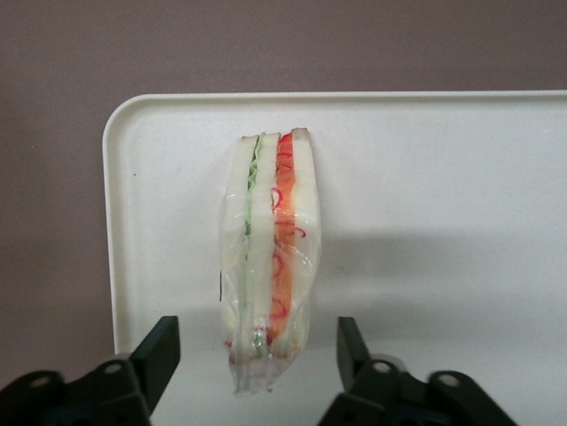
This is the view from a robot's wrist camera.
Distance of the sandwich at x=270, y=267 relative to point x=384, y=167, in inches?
4.9 inches
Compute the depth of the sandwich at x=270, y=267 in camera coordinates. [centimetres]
16.3 centimetres
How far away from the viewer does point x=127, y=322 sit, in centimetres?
25.3 centimetres
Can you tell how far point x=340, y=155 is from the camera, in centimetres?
24.0 centimetres
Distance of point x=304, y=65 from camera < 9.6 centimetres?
no
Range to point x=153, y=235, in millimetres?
248 millimetres
